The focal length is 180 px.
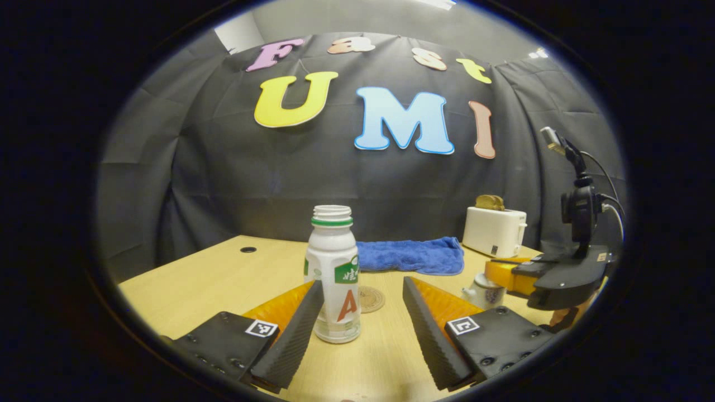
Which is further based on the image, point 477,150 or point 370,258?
point 477,150

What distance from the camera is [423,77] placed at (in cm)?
47.9

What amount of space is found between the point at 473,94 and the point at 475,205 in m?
0.555

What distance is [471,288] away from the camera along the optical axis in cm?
17.2

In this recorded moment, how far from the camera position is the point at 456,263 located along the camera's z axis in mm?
335

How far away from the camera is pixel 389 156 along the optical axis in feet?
1.582

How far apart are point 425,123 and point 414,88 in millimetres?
173

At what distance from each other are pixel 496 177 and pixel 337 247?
0.671 metres

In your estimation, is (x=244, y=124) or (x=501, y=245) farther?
(x=244, y=124)

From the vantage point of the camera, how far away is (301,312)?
0.087 meters

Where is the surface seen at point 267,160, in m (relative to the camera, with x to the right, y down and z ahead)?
(-0.265, -0.144, 0.465)

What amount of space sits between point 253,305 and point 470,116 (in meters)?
0.863

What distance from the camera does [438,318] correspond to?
0.236 feet

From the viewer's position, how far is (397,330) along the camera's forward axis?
16.0 cm

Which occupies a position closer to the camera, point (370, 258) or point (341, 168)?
point (370, 258)

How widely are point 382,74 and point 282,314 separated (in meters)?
0.734

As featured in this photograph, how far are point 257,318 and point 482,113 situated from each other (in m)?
0.865

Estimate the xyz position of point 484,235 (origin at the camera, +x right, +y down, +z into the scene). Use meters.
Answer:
(0.373, 0.109, 0.414)

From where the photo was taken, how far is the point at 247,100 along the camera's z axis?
452mm

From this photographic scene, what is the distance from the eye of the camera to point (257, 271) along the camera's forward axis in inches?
12.10

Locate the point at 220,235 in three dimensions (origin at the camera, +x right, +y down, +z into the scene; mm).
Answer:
(-485, 132, 482)
